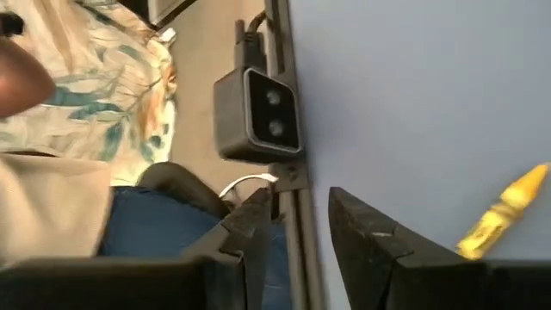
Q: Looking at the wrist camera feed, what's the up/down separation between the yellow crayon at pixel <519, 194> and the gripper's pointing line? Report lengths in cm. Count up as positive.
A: 0.3
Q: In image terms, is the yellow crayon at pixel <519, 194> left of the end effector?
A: no
